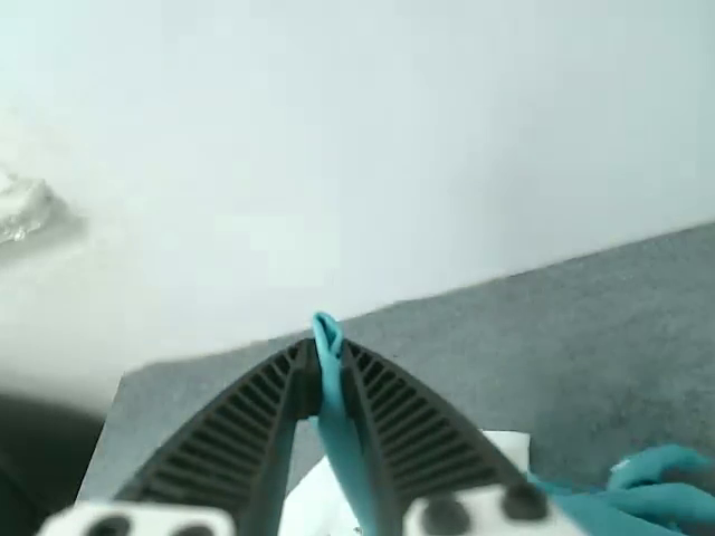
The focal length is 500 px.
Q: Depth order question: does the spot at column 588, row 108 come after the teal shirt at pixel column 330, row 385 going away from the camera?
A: Yes
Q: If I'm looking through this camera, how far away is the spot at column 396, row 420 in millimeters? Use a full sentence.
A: The z-distance from the camera to the spot at column 396, row 420 is 100 mm.
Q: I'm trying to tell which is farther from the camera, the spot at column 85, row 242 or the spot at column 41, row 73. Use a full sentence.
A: Of the spot at column 85, row 242 and the spot at column 41, row 73, the one farther from the camera is the spot at column 85, row 242.
